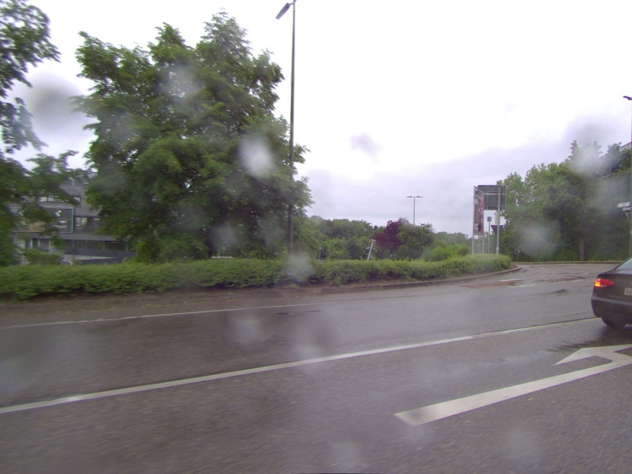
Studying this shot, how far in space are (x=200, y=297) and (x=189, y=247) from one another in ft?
7.08

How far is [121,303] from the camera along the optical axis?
300 inches

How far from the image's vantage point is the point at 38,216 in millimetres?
11549

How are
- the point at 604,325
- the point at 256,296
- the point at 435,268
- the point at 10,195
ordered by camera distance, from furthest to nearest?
the point at 435,268, the point at 10,195, the point at 256,296, the point at 604,325

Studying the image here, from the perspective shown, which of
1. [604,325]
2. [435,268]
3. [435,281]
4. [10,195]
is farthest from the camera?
[435,268]

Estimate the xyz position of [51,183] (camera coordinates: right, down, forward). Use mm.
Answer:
(-6713, -1307, 10366)

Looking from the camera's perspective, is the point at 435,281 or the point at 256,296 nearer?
the point at 256,296

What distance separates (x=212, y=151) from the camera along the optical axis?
10321 mm

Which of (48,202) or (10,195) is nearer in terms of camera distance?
(10,195)

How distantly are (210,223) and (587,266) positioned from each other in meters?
9.25

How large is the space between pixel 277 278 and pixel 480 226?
1427 cm

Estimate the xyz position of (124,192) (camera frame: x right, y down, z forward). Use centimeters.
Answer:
(-517, -116, 1093)

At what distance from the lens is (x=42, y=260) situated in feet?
26.9

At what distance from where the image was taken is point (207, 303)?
325 inches

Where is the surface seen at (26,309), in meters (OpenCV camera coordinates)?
(-4.99, 1.20, 7.07)

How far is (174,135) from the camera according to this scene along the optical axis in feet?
32.3

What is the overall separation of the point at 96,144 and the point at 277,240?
6587mm

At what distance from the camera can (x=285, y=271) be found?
10.3m

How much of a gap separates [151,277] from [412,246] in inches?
1493

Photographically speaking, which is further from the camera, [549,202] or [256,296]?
[549,202]

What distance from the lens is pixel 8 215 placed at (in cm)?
940

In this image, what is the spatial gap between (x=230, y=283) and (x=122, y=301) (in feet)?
7.80

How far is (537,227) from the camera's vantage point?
44679 mm
